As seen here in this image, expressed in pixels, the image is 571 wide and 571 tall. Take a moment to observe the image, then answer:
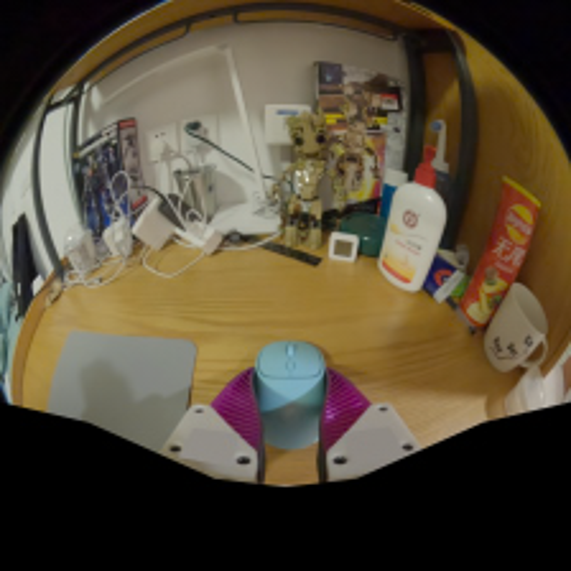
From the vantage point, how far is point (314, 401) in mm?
125

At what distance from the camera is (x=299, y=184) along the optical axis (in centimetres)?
36.6

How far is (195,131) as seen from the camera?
362 millimetres

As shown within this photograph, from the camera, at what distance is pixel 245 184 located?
1.551 ft

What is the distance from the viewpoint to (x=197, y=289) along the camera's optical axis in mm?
305

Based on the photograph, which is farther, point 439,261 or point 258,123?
point 258,123

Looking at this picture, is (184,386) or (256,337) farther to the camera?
(256,337)

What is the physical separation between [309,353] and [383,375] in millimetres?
111

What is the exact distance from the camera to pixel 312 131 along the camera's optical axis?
30.2 centimetres

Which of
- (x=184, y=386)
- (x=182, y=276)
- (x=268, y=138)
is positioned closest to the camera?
(x=184, y=386)

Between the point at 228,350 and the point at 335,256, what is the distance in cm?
22.2

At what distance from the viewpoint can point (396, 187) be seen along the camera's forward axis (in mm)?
363

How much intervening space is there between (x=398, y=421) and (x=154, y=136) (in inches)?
23.94

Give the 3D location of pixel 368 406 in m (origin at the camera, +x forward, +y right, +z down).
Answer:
(0.095, 0.041, 0.061)

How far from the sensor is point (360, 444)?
0.066 meters

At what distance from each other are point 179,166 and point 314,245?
1.190ft

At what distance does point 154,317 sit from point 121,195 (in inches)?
13.11

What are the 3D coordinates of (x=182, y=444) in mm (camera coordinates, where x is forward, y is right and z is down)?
(63, -41, 63)

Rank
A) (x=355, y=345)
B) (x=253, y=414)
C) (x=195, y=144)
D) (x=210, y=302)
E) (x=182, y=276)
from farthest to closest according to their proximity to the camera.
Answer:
(x=195, y=144)
(x=182, y=276)
(x=210, y=302)
(x=355, y=345)
(x=253, y=414)

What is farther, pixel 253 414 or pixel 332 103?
pixel 332 103

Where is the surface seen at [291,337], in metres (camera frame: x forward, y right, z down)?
(0.242, 0.006, 0.058)

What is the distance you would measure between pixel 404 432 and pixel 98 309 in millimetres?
416

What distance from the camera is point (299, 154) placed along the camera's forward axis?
0.343 m
